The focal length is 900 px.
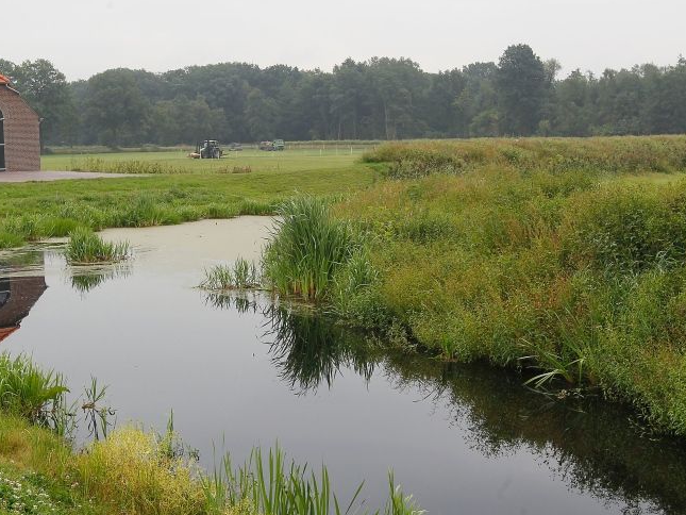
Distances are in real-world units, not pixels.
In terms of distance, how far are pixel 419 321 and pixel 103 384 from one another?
152 inches

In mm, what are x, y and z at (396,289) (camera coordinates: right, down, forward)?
(695, 425, 11793)

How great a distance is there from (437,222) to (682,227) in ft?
16.4

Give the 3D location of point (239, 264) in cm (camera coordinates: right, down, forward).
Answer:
(-174, 12, 1508)

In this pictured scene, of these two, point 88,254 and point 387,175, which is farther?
point 387,175

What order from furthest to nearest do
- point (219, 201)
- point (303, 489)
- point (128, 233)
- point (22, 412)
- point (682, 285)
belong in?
point (219, 201), point (128, 233), point (682, 285), point (22, 412), point (303, 489)

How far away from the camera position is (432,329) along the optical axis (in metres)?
10.7

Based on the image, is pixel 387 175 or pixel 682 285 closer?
pixel 682 285

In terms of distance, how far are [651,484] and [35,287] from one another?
10356 millimetres

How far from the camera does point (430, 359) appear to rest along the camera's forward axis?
34.6 ft

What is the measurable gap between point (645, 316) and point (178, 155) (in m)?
59.9

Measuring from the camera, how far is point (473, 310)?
10.9 meters

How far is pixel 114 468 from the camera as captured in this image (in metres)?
6.37

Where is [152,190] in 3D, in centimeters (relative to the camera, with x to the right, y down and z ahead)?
(-562, -196, 2635)

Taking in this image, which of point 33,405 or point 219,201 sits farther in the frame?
point 219,201

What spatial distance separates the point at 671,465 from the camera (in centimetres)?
753

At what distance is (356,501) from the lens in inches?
261

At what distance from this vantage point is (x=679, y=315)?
912 centimetres

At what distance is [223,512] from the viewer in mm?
5696

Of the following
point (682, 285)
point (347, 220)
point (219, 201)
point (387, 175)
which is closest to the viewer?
point (682, 285)

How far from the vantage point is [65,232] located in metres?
20.1

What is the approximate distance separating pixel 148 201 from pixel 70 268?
6805 millimetres

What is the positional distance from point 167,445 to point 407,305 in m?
5.13
